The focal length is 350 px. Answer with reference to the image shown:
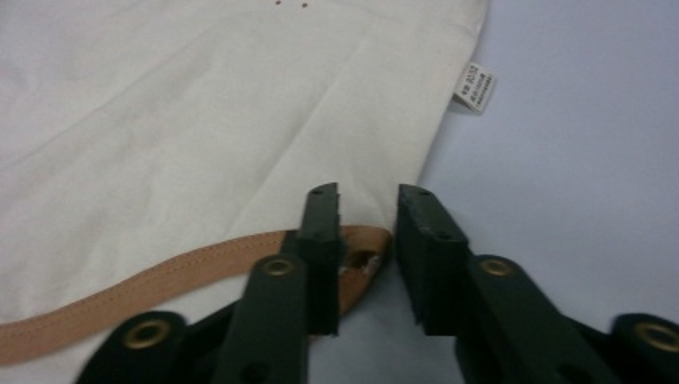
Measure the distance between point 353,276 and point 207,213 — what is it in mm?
47

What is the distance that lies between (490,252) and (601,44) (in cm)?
10.1

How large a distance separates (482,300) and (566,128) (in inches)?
3.66

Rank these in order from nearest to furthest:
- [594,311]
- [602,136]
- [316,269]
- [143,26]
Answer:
[316,269], [594,311], [602,136], [143,26]

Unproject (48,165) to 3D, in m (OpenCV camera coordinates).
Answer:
(-0.101, -0.009, 0.121)

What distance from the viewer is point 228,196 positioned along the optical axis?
4.16 inches

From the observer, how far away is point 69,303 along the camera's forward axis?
9.4 cm

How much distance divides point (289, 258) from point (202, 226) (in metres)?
0.041

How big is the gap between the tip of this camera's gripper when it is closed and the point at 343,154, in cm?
2.0

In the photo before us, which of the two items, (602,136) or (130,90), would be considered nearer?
(602,136)

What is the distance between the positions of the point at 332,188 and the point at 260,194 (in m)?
0.024

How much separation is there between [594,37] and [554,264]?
0.099m

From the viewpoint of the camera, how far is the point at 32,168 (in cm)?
12.0

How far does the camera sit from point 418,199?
8.6 centimetres

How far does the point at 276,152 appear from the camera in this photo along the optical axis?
0.115 m

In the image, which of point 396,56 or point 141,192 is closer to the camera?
point 141,192

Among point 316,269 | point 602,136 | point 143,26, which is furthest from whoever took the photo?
point 143,26

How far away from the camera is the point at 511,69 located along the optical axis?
0.136m

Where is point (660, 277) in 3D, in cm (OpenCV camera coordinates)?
(9.2, 2.5, 9.9)

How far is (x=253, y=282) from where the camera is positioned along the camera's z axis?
0.064 m

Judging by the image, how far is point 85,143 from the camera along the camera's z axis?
126 millimetres

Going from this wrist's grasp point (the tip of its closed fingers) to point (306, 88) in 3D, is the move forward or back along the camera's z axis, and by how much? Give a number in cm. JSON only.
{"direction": "forward", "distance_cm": 1.9}

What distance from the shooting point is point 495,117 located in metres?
0.128

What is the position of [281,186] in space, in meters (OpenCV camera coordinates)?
(-0.017, -0.002, 0.105)

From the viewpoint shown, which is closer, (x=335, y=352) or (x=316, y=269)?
(x=316, y=269)

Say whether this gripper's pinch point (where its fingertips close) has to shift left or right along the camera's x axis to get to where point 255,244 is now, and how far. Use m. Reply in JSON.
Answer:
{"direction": "left", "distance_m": 0.031}

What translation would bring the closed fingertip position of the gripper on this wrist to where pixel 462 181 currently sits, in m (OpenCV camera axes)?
(0.033, -0.010, 0.006)
